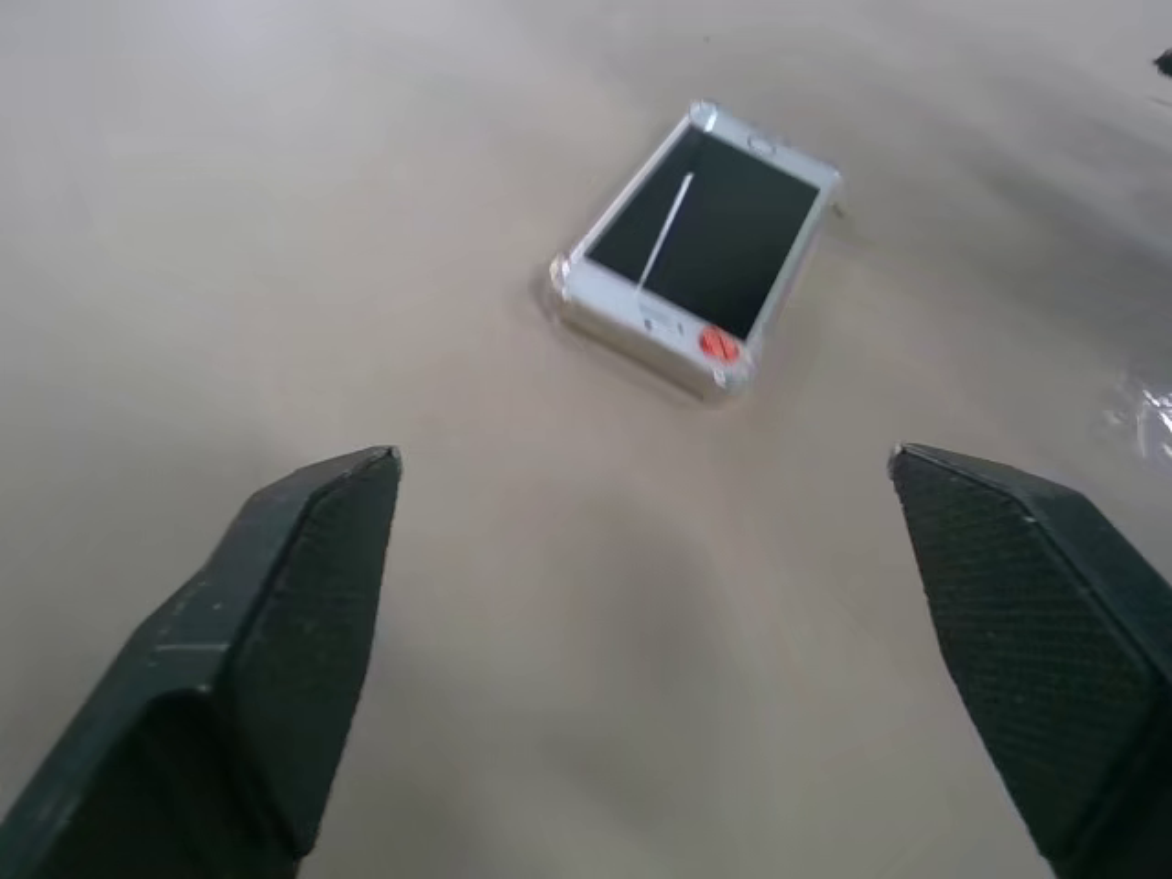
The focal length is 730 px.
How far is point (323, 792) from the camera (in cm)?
7.2
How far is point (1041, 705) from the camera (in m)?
0.067
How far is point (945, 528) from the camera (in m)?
0.087
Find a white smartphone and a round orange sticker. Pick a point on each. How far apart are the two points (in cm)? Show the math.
White smartphone: pixel (682, 275), depth ≈ 19.7 cm
Round orange sticker: pixel (718, 347), depth ≈ 18.5 cm
Difference in the image plane ≈ 2.2 cm
Depth difference = 19.7 − 18.5 = 1.2 cm
Distance = √(difference in the image plane² + depth difference²) = √(2.2² + 1.2²) = 2.5 cm
